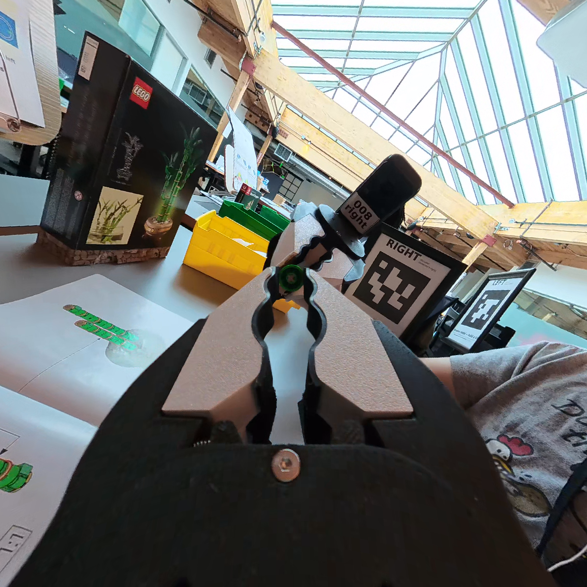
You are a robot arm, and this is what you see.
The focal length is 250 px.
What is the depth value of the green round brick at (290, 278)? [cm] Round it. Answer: The green round brick at (290, 278) sits about 15cm away.
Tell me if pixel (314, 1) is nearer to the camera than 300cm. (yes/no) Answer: No
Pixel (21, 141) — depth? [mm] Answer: Roughly 284mm from the viewpoint.
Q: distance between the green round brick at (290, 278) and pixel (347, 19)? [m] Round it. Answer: I'd say 7.18m.
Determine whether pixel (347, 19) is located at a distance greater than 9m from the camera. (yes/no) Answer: No
